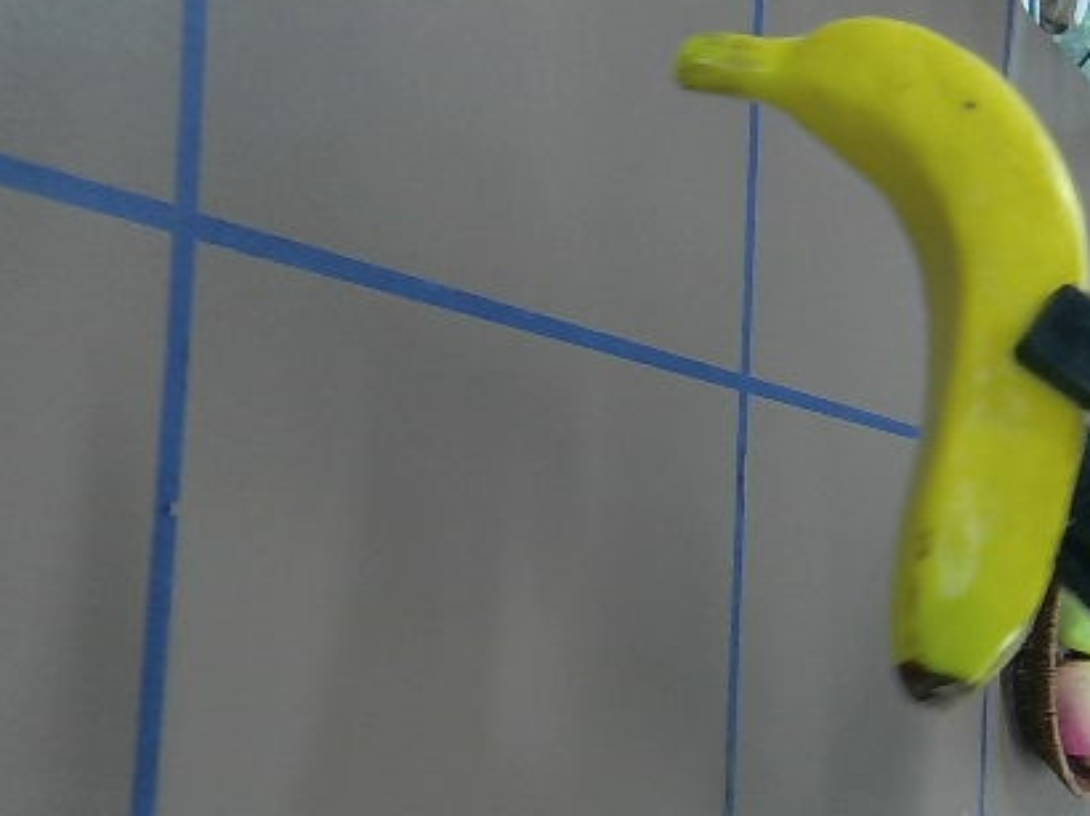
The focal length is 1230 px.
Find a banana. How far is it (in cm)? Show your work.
Location: (899, 99)
Edges: (835, 24), (1045, 587)
Apparent size = √((1045 − 835)² + (587 − 24)²) = 601 px
Physical size ≈ 17.6 cm
Distance = focal length × physical size ÷ apparent size = 1230 × 17.6 ÷ 601 = 36.0 cm
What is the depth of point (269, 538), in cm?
47.0
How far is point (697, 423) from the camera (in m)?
0.691
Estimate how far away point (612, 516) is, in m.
0.632
